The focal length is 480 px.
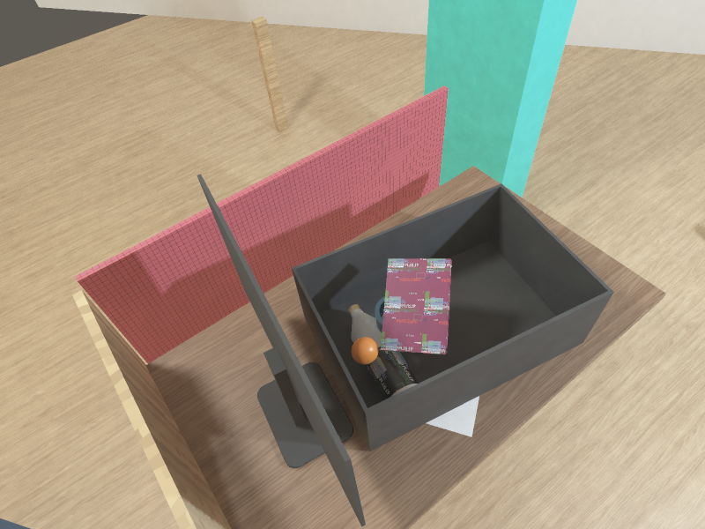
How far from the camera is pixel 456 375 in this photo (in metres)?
0.98

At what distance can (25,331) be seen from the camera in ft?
7.75

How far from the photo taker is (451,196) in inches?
61.97

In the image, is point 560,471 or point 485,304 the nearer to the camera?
point 485,304

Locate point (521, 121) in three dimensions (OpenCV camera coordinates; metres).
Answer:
(0.712, -0.605, 2.033)

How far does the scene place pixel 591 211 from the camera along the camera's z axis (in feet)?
8.54

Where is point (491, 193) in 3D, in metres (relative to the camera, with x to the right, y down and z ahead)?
(0.367, -0.188, 1.275)

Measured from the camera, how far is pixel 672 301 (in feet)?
7.28

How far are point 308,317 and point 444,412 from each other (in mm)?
396

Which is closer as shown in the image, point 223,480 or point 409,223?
point 223,480

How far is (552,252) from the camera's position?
117.6 centimetres

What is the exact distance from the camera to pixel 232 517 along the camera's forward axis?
40.00 inches

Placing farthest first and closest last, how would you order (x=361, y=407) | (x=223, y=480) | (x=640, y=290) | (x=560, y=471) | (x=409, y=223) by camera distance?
(x=560, y=471)
(x=640, y=290)
(x=409, y=223)
(x=223, y=480)
(x=361, y=407)

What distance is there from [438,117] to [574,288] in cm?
78.3

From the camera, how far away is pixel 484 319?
127.1 centimetres

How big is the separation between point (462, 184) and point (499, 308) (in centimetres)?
49.6

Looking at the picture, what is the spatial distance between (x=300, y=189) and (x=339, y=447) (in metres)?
0.99
